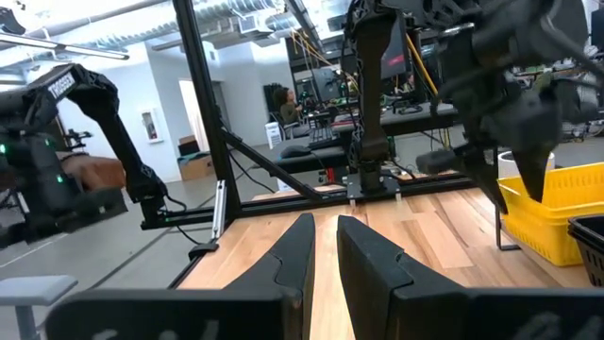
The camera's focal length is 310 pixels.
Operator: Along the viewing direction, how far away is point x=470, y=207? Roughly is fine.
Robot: 62 cm
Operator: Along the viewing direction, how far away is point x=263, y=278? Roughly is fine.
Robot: 6 cm
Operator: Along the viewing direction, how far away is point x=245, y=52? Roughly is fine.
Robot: 491 cm
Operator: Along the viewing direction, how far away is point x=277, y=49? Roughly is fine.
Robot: 489 cm
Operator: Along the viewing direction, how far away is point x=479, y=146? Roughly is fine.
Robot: 35 cm
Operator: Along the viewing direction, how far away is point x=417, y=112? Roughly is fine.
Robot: 110 cm
